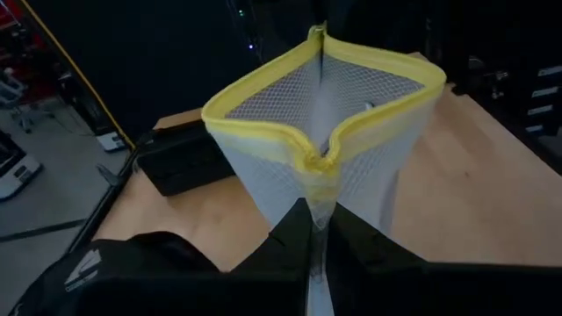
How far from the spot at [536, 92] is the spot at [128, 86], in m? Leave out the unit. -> 1.475
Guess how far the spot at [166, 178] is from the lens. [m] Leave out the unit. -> 0.509
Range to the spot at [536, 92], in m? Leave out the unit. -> 0.577
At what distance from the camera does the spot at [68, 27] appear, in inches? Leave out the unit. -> 46.2
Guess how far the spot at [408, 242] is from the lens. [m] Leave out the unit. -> 0.349
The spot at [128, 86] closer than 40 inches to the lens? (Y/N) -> N.
